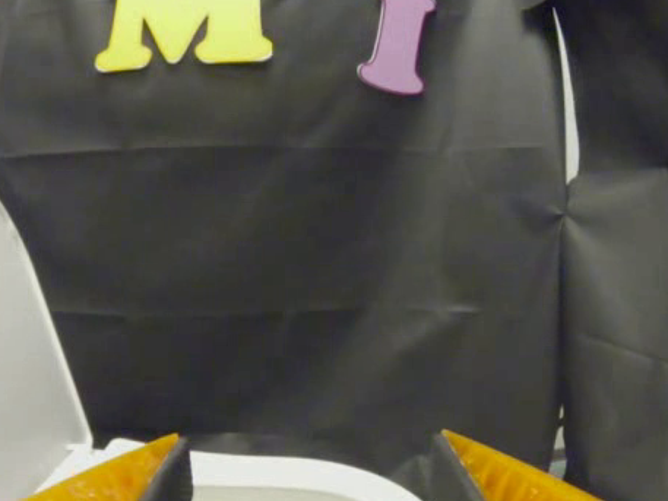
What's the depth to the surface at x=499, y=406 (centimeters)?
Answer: Looks like 104.7cm.
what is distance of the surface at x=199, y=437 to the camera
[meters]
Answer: 1.094m or so.
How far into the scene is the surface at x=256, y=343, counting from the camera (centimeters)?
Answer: 107.1cm.
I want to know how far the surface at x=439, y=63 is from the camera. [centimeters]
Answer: The depth is 101.1cm.
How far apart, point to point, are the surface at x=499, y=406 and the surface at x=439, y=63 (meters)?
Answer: Around 0.956m, point to point.
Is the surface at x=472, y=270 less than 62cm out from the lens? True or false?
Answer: false
